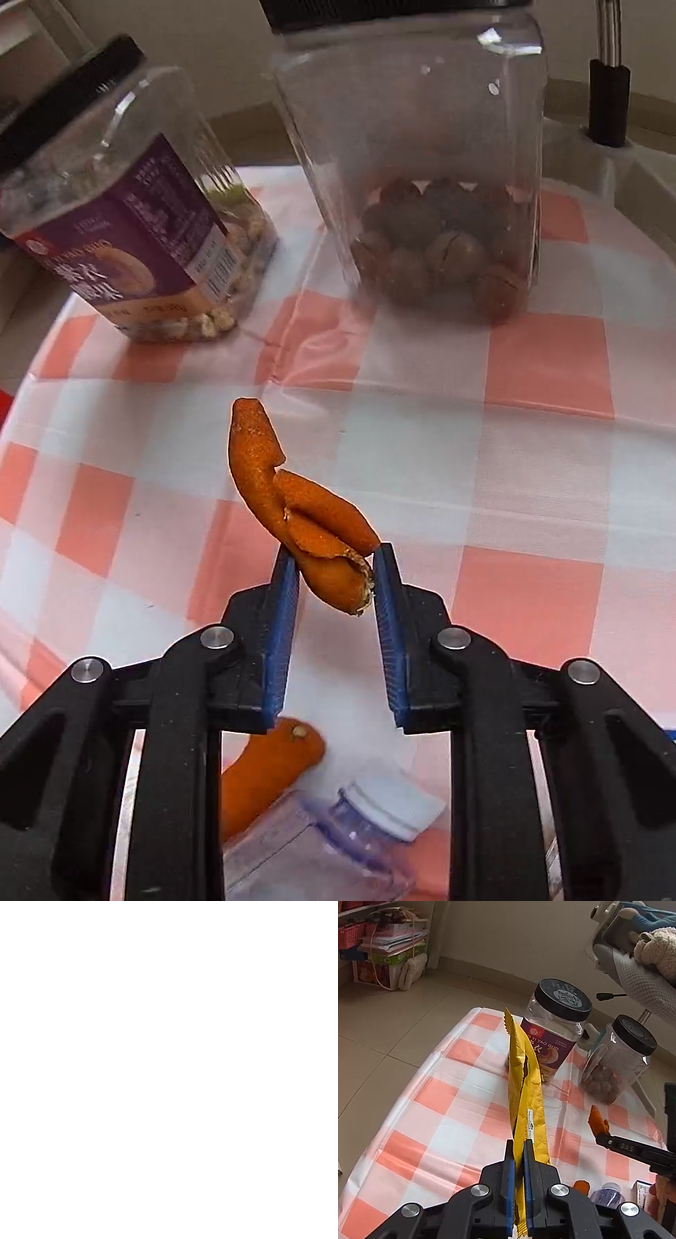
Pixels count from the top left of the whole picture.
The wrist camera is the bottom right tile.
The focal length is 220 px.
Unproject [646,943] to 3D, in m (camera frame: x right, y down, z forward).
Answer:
(0.292, -0.287, 0.354)

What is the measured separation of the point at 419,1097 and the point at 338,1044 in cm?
63.8

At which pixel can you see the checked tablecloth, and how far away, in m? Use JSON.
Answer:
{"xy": [459, 1121], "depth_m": 0.320}

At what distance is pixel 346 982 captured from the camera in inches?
38.17

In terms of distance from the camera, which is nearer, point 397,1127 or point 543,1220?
point 543,1220

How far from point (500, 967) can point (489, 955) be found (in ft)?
0.304

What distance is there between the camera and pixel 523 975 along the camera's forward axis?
115.9 centimetres

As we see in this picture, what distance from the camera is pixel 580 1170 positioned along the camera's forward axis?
309mm

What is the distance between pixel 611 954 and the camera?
503mm

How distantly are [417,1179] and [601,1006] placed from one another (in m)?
1.244

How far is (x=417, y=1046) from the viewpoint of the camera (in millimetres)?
770

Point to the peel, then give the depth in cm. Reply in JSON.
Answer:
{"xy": [596, 1119], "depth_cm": 30.8}

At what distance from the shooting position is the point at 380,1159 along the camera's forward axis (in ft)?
0.803

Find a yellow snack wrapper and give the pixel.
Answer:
(524, 1077)

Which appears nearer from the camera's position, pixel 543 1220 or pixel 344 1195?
pixel 543 1220

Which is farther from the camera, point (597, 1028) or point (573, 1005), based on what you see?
point (597, 1028)

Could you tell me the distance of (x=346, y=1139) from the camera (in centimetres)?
47.0

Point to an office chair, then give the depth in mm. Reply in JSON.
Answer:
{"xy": [644, 985], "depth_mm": 372}

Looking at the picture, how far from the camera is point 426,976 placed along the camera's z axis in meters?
1.138

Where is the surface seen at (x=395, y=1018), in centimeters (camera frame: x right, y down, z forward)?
(-47.6, -22.8, 84.5)

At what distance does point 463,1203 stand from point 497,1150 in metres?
0.247
